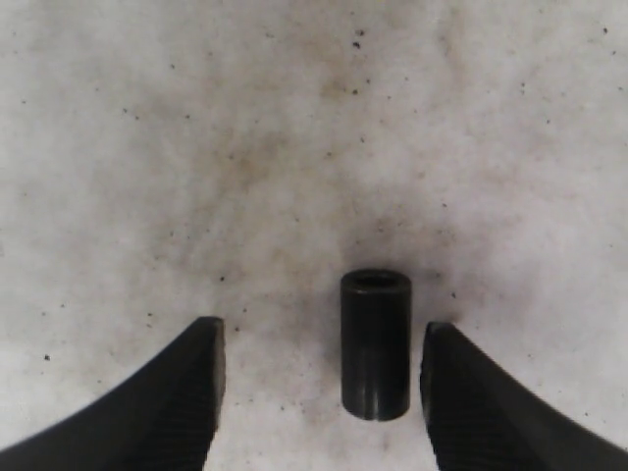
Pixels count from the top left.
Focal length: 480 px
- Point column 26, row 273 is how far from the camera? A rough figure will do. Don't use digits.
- Five inches.
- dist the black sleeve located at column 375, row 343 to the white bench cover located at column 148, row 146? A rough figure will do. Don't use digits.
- Three inches.
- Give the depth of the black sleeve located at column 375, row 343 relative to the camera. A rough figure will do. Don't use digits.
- Five inches.
